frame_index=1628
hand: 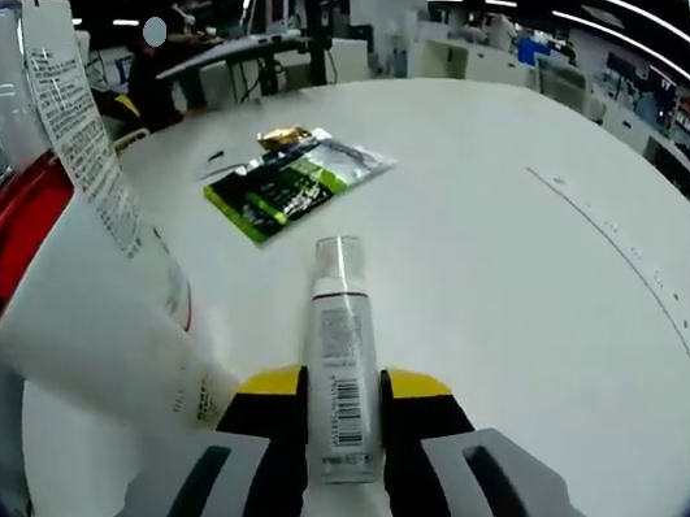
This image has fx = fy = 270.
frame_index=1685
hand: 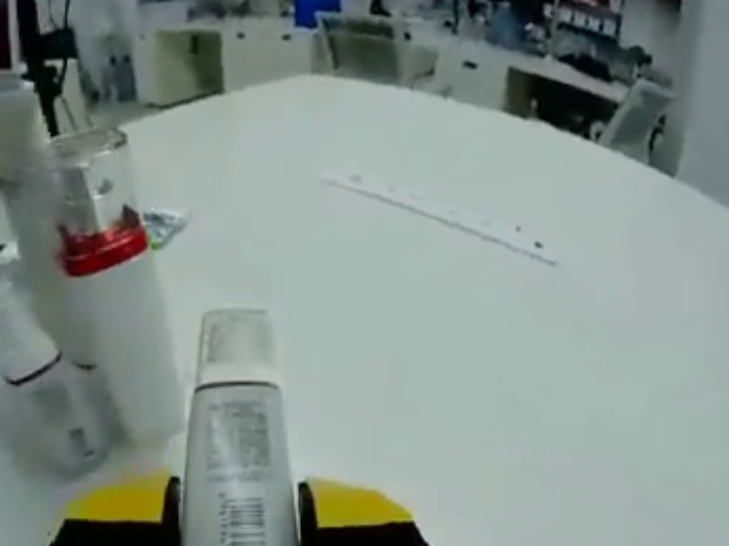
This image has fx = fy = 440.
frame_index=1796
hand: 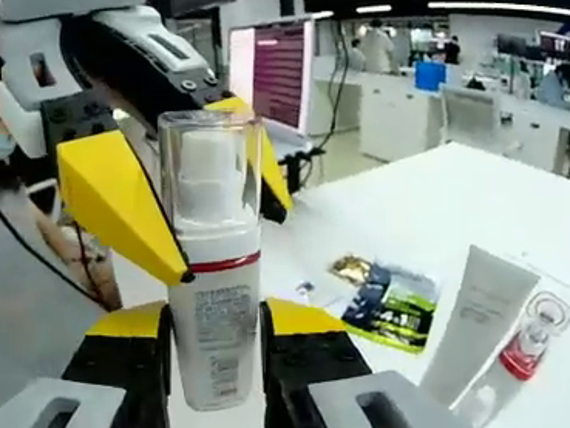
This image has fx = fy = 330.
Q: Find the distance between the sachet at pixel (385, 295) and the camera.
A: 0.437 metres
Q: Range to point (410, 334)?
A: 0.373 metres
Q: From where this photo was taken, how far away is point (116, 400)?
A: 0.053 metres
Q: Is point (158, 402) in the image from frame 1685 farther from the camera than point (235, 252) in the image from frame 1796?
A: Yes
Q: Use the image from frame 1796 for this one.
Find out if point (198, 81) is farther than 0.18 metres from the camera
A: No
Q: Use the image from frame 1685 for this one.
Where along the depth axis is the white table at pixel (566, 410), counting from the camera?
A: 0.274 metres
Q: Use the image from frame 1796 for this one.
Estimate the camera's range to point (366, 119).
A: 2.999 metres
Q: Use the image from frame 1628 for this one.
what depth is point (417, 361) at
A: 0.130 metres
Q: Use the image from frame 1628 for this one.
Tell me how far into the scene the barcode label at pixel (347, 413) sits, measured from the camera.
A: 0.090 metres
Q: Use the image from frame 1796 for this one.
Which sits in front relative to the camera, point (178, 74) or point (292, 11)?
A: Point (178, 74)
